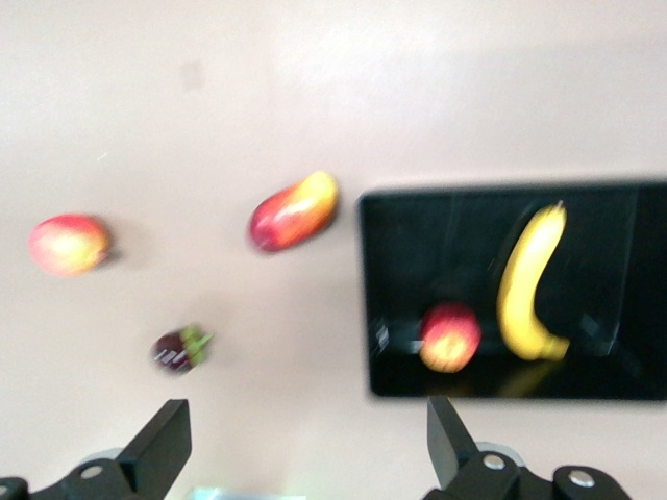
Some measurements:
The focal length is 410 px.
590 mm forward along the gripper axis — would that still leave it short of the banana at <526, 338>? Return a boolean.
False

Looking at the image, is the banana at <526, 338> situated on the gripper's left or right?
Right

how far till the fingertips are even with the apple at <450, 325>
30.1 cm

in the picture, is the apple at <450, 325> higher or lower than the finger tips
Higher

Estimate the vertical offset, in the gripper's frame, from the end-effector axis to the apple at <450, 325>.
4.7 cm down

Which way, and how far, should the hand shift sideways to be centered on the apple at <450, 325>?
14.2 cm to the right

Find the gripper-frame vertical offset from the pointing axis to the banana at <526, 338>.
6.7 cm down

